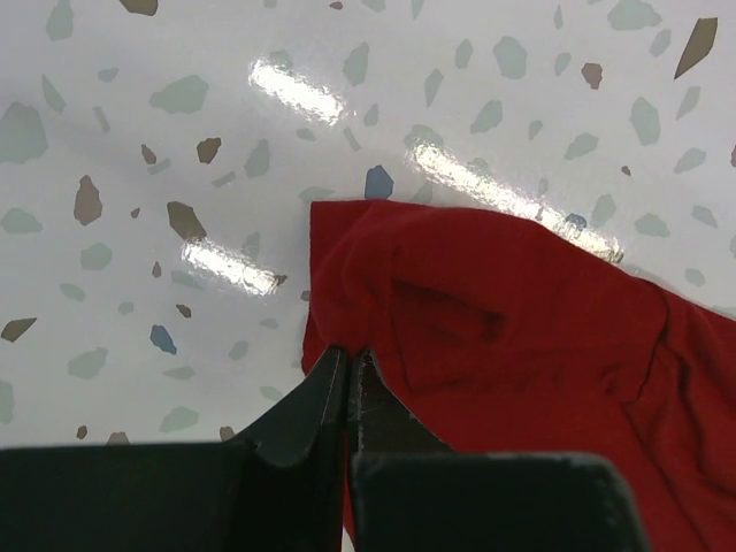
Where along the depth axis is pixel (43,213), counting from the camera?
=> About 19.2 cm.
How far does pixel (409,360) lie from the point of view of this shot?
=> About 21.3 cm.
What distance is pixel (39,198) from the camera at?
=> About 19.1 cm.
